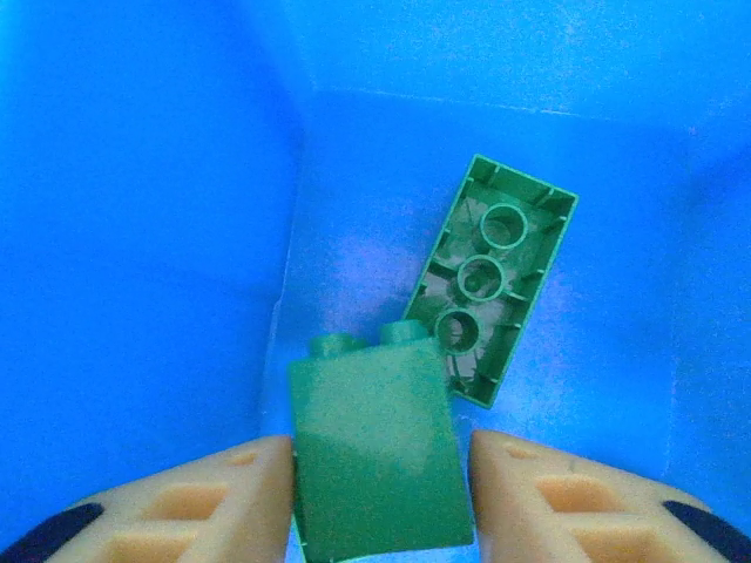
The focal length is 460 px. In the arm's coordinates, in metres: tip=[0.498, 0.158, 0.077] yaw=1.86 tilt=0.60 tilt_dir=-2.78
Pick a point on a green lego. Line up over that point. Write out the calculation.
Green lego: at (376, 452)
Spot straight below the gripper: (382, 455)
Offset right in the image: about 0.000 m
Offset up in the image: about 0.002 m
Image right, in the arm's axes = (cos(yaw), sin(yaw)) = (cos(1.86), sin(1.86)) = (-0.285, 0.958)
Image up, in the arm's axes = (-sin(yaw), cos(yaw)) = (-0.958, -0.285)
Move = offset right * image right + offset up * image up = 0.000 * (-0.285, 0.958) + 0.002 * (-0.958, -0.285) = (-0.002, -0.001) m
Target = tip + move = (0.498, 0.158) + (-0.002, -0.001) = (0.496, 0.157) m
Distance to move = sqrt((-0.002)^2 + (-0.001)^2) = 0.002 m
Lined up before moving (within 0.02 m)? 0.002 < 0.02, so yes
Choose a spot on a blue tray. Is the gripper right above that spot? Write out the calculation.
Blue tray: at (141, 235)
Spot straight below the gripper: (382, 455)
Offset right in the image: about -0.035 m
Offset up in the image: about 0.040 m
Image right, in the arm's axes = (cos(yaw), sin(yaw)) = (cos(1.86), sin(1.86)) = (-0.285, 0.958)
Image up, in the arm's axes = (-sin(yaw), cos(yaw)) = (-0.958, -0.285)
Move = offset right * image right + offset up * image up = -0.035 * (-0.285, 0.958) + 0.040 * (-0.958, -0.285) = (-0.028, -0.045) m
Target = tip + move = (0.498, 0.158) + (-0.028, -0.045) = (0.470, 0.113) m
Distance to move = sqrt((-0.028)^2 + (-0.045)^2) = 0.053 m
Lined up (within 0.02 m)? 0.053 >= 0.02, so no
